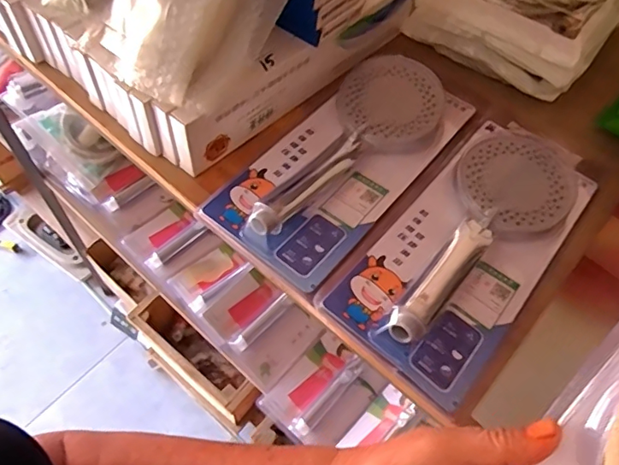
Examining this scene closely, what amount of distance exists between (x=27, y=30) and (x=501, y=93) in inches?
20.22

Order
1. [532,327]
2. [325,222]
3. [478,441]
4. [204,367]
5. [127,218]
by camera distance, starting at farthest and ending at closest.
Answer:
1. [204,367]
2. [127,218]
3. [325,222]
4. [532,327]
5. [478,441]

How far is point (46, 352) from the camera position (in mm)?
1563

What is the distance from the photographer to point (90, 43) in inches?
18.14

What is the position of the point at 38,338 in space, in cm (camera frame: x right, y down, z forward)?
(-82.8, 32.5, 157.9)

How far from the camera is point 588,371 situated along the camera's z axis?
0.821 feet

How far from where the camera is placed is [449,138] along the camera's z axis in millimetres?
536

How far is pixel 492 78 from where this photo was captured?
595 millimetres

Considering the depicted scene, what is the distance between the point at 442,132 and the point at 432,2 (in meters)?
0.155

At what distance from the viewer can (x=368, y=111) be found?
51.1 centimetres

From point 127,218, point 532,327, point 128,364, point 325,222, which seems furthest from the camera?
point 128,364

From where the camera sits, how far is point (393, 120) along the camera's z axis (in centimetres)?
50.5

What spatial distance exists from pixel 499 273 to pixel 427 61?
0.293 meters

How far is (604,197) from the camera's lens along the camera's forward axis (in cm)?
52.1

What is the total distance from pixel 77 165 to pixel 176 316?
439 mm

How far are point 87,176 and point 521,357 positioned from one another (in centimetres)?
86.4

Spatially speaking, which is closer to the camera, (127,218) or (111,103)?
(111,103)

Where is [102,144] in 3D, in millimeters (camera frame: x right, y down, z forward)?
(-404, -172, 1008)

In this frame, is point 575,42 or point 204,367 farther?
point 204,367

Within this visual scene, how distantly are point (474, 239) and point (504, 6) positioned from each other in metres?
0.249

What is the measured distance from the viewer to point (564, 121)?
563 millimetres

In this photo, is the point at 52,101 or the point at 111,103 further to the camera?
the point at 52,101

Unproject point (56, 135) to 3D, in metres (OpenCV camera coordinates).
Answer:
(-0.490, -0.188, 1.003)
